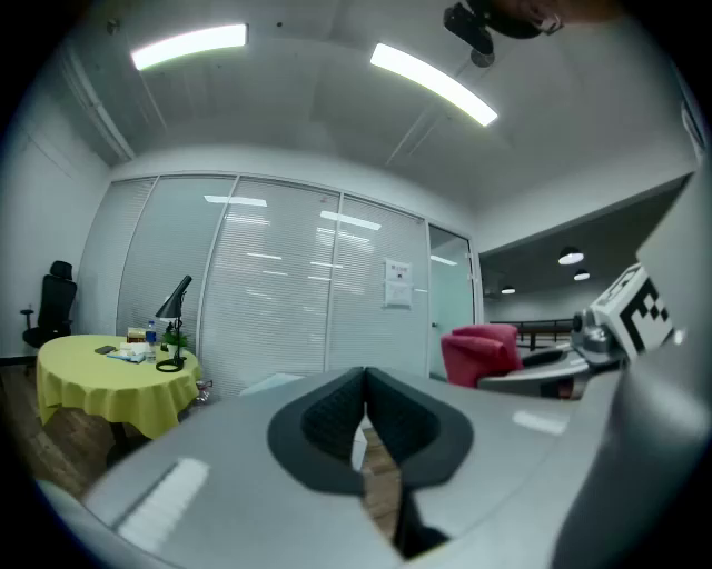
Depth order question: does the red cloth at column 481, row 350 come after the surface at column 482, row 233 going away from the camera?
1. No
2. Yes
1
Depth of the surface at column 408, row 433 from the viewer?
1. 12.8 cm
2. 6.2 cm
2
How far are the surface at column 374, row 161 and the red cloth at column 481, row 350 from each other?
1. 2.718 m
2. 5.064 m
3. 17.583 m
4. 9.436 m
1
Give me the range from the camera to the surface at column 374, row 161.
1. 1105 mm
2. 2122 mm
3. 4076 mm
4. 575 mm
2
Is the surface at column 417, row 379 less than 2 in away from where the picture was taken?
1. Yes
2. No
2
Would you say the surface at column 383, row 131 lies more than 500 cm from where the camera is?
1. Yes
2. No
2
